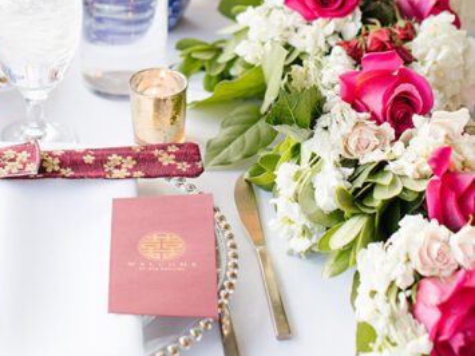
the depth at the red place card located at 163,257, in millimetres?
1352mm from the camera.

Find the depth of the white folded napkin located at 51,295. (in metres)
1.323m.

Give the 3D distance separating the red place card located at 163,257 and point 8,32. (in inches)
Just about 10.1in.

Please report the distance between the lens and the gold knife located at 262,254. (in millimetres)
I'd say 1407mm.

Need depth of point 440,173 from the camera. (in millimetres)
It's about 1320mm away.

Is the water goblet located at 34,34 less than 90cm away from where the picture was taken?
no

